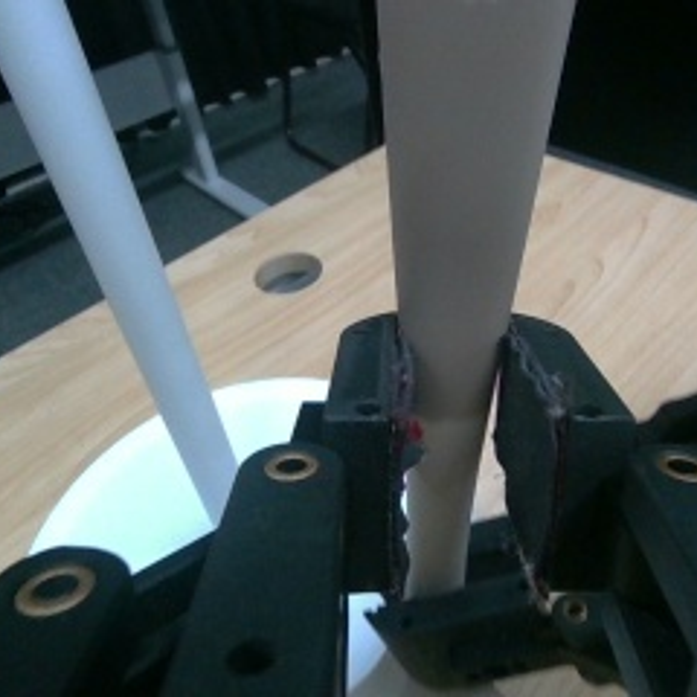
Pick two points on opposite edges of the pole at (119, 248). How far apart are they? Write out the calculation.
True span ≈ 1.8 cm
Edge pixels: (89, 263), (152, 234)
Span in pixels = √((152 − 89)² + (263 − 234)²) = 69 px
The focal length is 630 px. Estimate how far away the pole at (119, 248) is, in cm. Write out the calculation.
Depth = focal length × true span / span in pixels = 630 × 1.8 / 69 = 16.4 cm
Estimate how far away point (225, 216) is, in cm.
161.7
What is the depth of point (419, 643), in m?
0.143
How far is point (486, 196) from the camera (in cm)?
7.6
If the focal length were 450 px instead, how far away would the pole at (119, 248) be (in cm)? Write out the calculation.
Depth = focal length × true span / span in pixels = 450 × 1.8 / 69 = 11.7 cm
